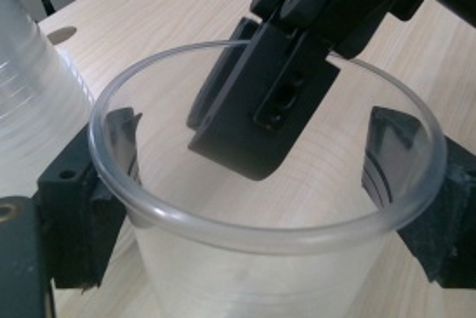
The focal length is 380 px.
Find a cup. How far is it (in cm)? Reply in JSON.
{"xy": [261, 249], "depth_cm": 5.8}
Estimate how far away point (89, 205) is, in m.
0.07
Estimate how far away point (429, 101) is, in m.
0.22
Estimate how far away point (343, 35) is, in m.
0.09
